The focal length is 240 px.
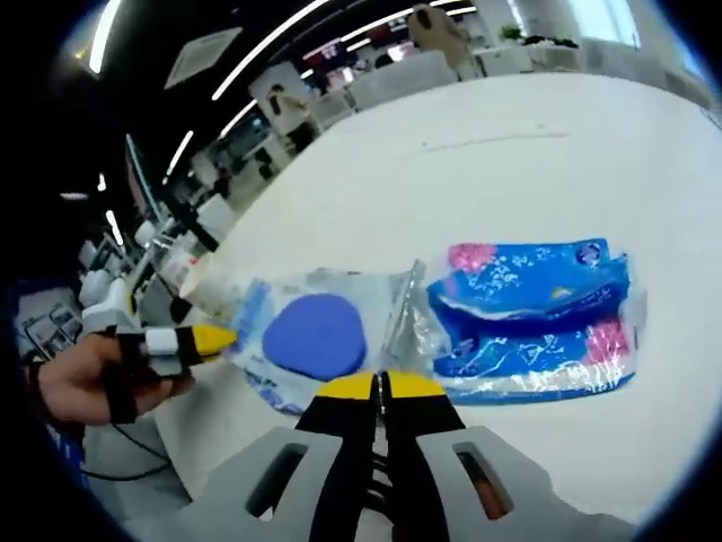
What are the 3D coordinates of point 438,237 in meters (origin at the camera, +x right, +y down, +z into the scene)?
(0.058, -0.024, 0.203)

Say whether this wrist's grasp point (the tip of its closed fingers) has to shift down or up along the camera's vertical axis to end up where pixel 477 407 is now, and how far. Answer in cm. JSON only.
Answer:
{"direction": "down", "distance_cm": 2.2}

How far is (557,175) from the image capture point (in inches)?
7.01

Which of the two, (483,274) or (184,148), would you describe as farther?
(184,148)

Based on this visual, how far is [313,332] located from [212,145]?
5.022 m

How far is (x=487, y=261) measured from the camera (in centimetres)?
15.3

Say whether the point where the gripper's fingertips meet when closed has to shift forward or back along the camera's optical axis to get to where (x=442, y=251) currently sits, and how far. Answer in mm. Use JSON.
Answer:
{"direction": "forward", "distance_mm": 62}

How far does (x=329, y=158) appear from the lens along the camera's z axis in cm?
52.8

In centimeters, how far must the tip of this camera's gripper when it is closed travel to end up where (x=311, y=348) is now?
6.8

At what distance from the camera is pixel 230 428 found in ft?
0.523

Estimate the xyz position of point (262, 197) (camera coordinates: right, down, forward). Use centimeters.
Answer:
(-31.2, -19.3, 61.2)

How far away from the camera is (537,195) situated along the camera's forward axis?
0.176m

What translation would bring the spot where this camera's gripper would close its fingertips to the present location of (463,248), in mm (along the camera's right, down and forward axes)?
(55, -67, 39)

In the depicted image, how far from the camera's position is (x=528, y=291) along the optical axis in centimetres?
12.7

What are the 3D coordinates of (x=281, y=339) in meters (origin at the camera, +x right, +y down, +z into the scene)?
(-0.075, 0.062, 0.183)

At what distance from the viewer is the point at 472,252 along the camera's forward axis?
162mm

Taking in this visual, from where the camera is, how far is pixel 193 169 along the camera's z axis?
11.440 feet

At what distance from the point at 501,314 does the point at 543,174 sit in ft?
0.590

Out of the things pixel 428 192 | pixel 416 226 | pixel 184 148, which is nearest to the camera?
pixel 416 226

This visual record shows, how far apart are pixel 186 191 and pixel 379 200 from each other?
513.5cm

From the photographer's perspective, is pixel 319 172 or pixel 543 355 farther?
pixel 319 172

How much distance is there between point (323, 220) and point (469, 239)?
8.13 inches

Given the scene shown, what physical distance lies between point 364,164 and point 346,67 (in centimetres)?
336.5

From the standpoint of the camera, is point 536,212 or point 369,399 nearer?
point 369,399

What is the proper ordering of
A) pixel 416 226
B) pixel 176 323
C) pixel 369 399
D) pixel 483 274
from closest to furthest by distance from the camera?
1. pixel 369 399
2. pixel 483 274
3. pixel 416 226
4. pixel 176 323

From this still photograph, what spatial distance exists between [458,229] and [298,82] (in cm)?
404.7

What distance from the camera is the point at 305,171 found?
1.845ft
